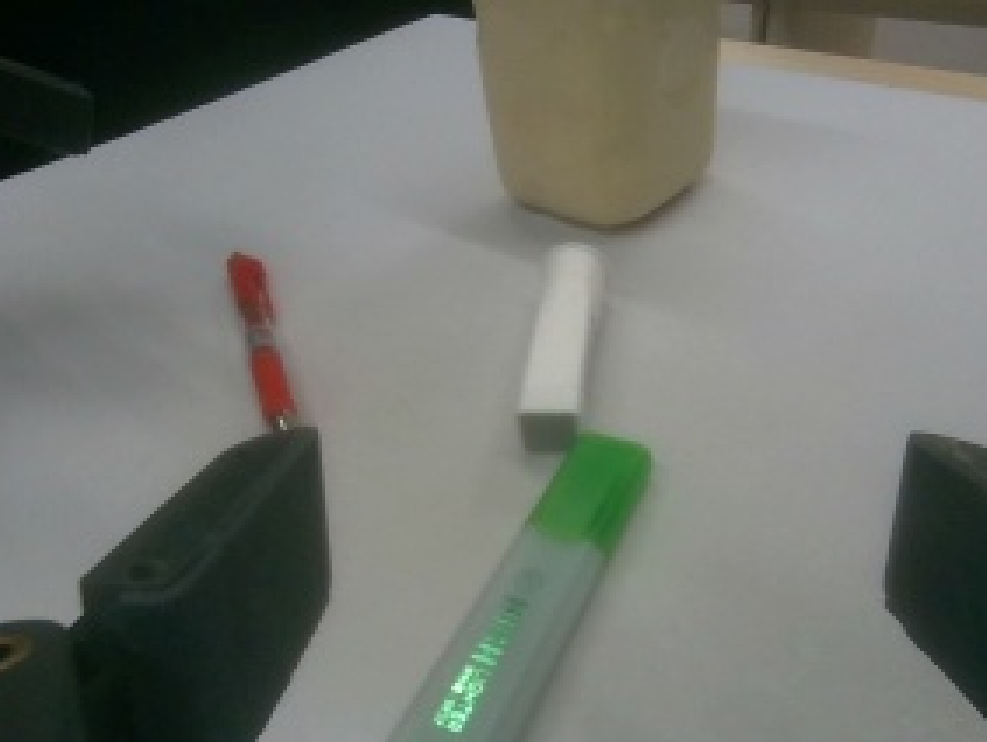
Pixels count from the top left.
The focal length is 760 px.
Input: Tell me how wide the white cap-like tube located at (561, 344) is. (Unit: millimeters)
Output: 21 millimeters
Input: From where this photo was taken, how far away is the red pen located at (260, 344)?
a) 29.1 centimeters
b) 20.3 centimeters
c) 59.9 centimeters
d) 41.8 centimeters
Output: a)
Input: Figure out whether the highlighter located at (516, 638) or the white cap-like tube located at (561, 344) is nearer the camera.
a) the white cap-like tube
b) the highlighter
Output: b)
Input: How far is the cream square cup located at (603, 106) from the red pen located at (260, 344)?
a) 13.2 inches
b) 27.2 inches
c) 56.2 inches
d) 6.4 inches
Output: d)
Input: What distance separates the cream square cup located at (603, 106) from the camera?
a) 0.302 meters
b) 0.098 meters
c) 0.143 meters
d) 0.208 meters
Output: a)
